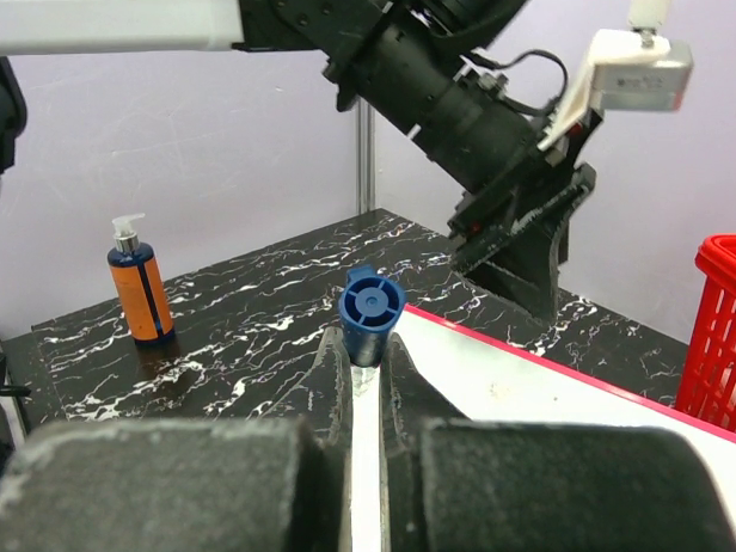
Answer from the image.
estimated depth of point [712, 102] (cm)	55
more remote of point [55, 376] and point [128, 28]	point [55, 376]
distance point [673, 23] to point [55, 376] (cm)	88
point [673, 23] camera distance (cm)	55
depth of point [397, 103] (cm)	27
